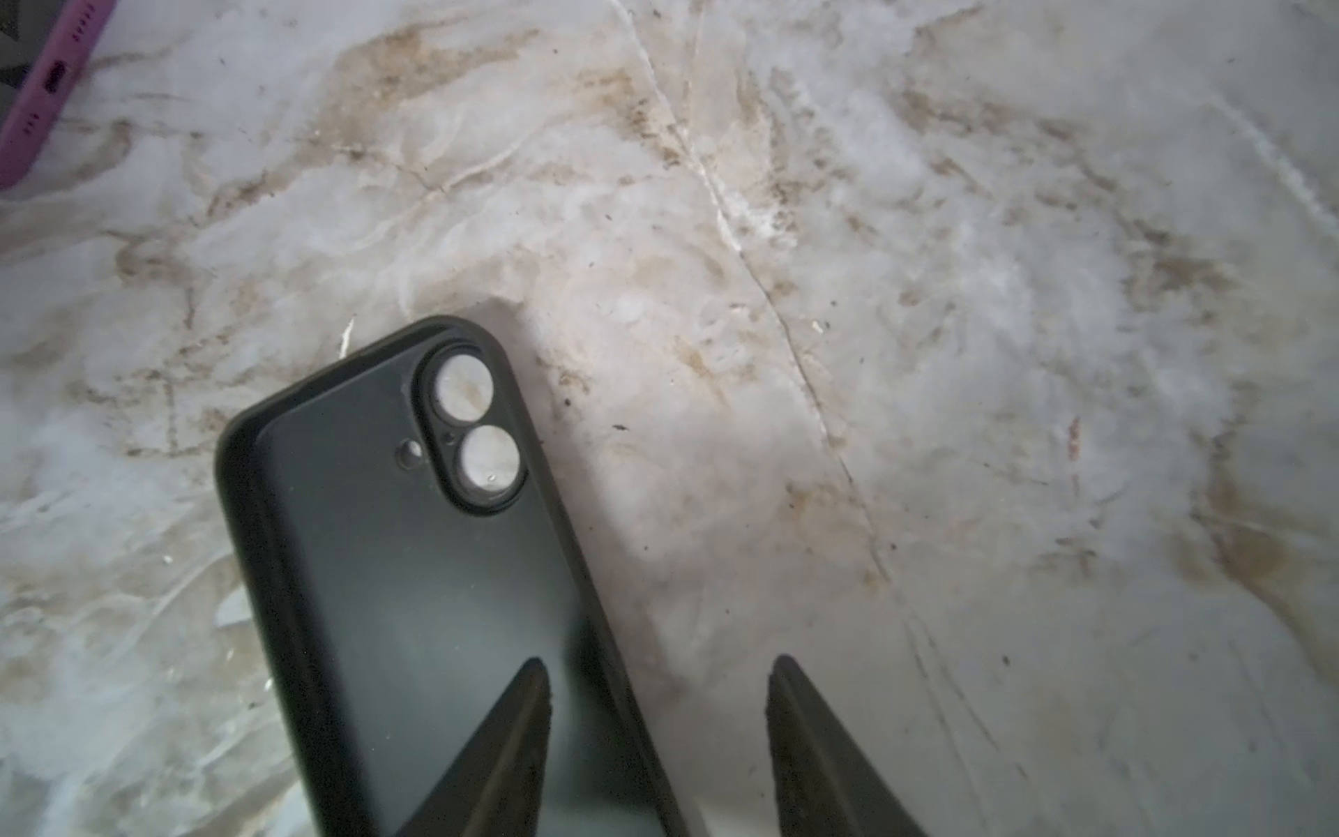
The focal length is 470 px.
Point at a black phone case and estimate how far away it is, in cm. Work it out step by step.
Pixel: (411, 591)
Endpoints: (275, 682), (585, 565)
Apparent size = √((585 − 275)² + (682 − 565)²) = 331 px
Physical size ≈ 7.8 cm
Distance from the camera = focal length × physical size ÷ apparent size = 470 × 7.8 ÷ 331 = 11.1 cm
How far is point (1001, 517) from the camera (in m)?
0.107
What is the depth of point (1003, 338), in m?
0.110
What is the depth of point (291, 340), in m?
0.122
